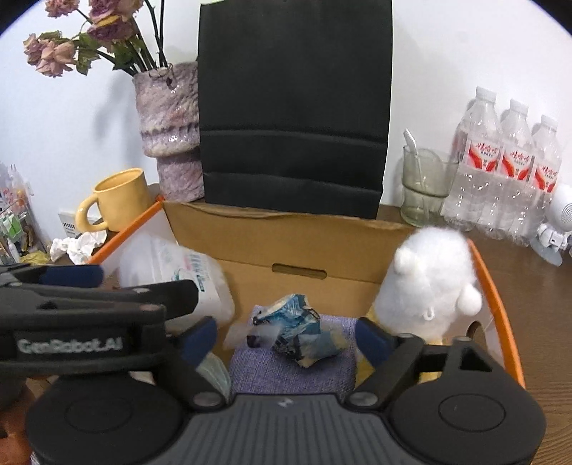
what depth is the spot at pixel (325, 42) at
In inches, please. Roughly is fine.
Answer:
Looks like 9 inches.
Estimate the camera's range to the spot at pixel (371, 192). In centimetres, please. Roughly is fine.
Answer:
Approximately 32 centimetres.
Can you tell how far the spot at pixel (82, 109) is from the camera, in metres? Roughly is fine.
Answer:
0.51 metres from the camera.
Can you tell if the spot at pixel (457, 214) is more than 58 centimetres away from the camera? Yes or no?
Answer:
no
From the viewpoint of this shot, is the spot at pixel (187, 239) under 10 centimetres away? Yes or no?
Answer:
no
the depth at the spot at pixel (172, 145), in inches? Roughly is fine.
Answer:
Somewhere near 14 inches.
